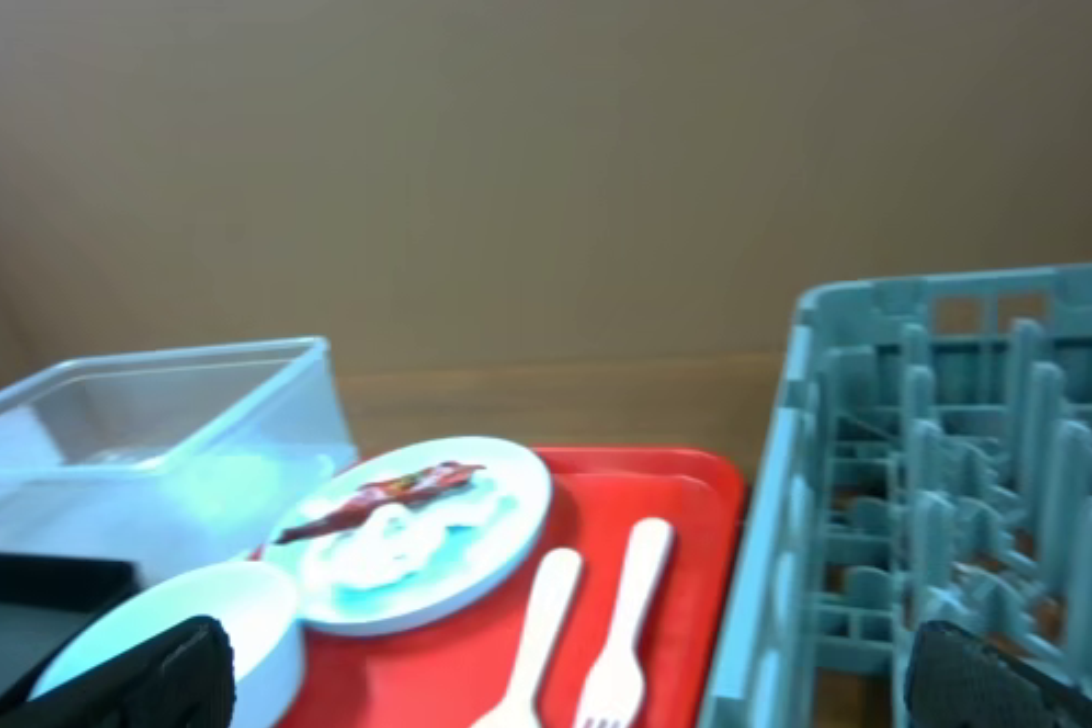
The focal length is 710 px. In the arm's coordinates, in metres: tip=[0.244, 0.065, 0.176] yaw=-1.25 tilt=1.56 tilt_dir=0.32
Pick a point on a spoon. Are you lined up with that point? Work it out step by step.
Spoon: at (529, 661)
Where the gripper would land if it went straight down: below the image
Gap right in the image: about -0.056 m
Gap up in the image: about 0.182 m
Image right, in the arm's axes = (cos(yaw), sin(yaw)) = (cos(-1.25), sin(-1.25)) = (0.315, -0.949)
Image up, in the arm's axes = (-sin(yaw), cos(yaw)) = (0.949, 0.315)
Move = gap right * image right + gap up * image up = -0.056 * (0.315, -0.949) + 0.182 * (0.949, 0.315) = (0.155, 0.110) m
Goal = tip + move = (0.244, 0.065) + (0.155, 0.110) = (0.399, 0.175) m
Distance to move = sqrt(0.155^2 + 0.110^2) = 0.190 m
Lined up (within 0.02 m)? 0.190 >= 0.02, so no
